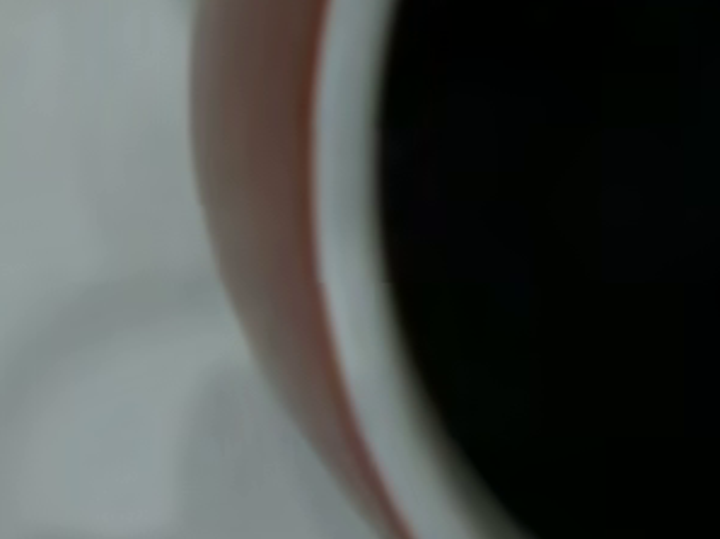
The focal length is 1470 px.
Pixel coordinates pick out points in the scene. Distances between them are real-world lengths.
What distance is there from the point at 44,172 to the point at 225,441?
4.2 centimetres

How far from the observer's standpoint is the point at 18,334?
0.185 meters

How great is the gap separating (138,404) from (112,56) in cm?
4.5

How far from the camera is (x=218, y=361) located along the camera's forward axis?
18.8 cm

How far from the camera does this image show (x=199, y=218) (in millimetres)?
185

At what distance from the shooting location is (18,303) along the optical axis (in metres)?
0.184

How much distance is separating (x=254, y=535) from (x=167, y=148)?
0.171 ft

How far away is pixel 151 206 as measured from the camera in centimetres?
18.4

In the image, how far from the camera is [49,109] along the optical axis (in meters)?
0.181

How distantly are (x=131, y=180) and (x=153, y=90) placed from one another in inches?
0.46

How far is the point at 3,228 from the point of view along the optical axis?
0.182 metres

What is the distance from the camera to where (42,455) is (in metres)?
0.188

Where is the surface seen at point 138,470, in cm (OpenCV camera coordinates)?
(-2.9, 2.6, 18.9)

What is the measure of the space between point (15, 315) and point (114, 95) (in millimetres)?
31

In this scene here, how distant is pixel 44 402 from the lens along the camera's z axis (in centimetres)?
18.7

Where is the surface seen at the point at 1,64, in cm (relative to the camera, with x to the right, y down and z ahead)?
(-4.4, -2.6, 17.9)

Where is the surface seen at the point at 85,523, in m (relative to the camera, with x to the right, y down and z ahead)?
(-0.036, 0.033, 0.190)
